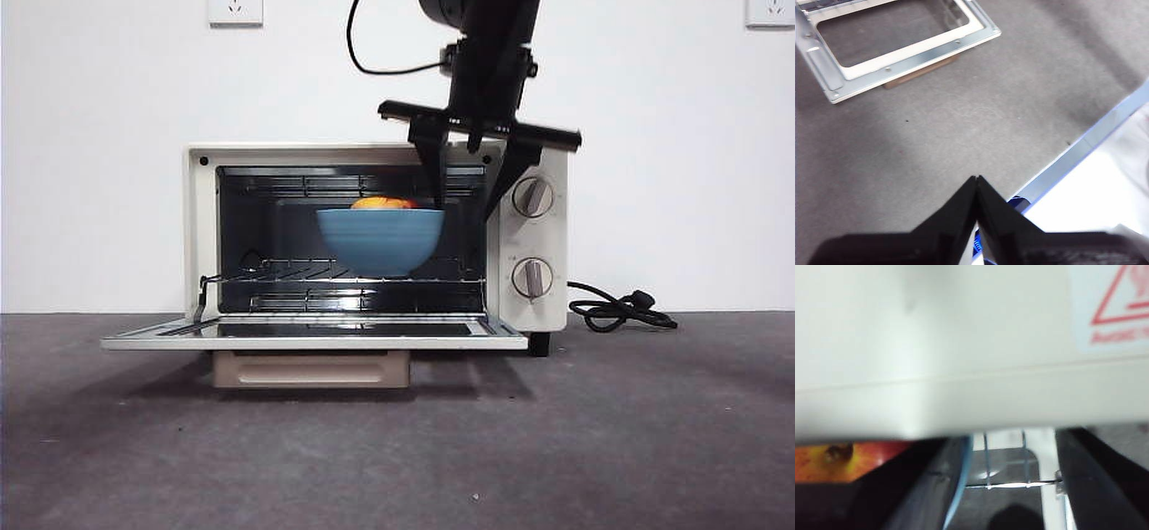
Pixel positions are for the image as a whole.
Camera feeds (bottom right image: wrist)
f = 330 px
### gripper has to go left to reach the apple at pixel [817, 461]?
Yes

